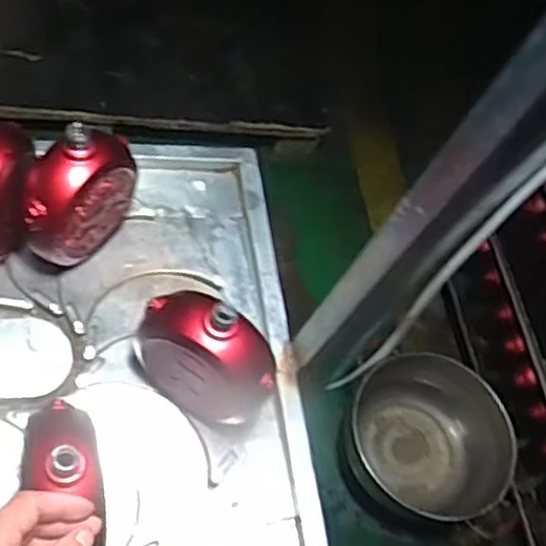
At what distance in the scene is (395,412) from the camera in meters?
1.46

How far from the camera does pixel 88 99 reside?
5.450ft

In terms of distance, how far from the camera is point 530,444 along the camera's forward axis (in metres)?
1.44

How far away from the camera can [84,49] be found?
5.371ft

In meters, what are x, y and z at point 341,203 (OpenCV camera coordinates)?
(0.165, -0.165, 1.786)

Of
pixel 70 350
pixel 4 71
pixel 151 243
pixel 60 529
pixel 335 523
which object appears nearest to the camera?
pixel 60 529

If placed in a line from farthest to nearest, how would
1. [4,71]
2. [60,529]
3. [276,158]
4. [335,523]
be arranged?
[276,158] → [4,71] → [335,523] → [60,529]

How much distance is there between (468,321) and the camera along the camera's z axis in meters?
1.61

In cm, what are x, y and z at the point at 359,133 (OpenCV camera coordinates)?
(20.3, -32.6, 176.6)

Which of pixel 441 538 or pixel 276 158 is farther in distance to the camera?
pixel 276 158

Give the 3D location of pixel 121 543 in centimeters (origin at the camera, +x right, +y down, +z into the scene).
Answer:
(-13.9, 24.9, 61.2)

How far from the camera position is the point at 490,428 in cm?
141.0

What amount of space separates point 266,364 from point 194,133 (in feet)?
3.90

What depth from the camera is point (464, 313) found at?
5.311 ft

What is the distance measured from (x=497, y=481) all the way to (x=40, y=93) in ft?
4.29

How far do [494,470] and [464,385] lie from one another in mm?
176

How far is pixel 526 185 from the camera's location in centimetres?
48.8

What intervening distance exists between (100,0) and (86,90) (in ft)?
0.63

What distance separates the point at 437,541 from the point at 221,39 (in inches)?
48.27

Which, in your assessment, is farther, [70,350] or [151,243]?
[151,243]

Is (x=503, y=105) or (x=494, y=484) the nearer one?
(x=503, y=105)

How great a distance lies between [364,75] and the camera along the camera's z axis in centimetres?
169.9

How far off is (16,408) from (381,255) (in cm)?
37.4
